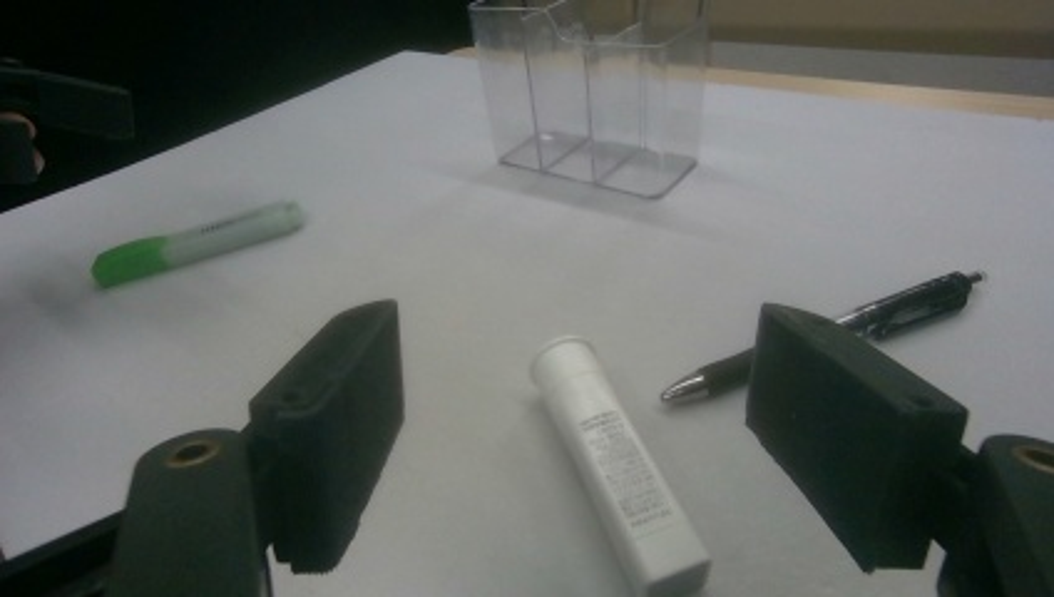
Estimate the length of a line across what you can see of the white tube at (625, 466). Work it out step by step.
Real span ≈ 2.2 cm
Endpoints: (586, 486), (650, 454)
Span in pixels = √((650 − 586)² + (486 − 454)²) = 72 px
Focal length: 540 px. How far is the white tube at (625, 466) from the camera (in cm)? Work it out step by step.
Depth = focal length × real span ÷ span in pixels = 540 × 2.2 ÷ 72 = 16.5 cm
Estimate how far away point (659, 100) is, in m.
0.291
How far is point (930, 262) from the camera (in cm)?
24.6
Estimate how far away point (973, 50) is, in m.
1.296
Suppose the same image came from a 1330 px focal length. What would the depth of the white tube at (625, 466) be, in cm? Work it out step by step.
Depth = focal length × real span ÷ span in pixels = 1330 × 2.2 ÷ 72 = 40.6 cm
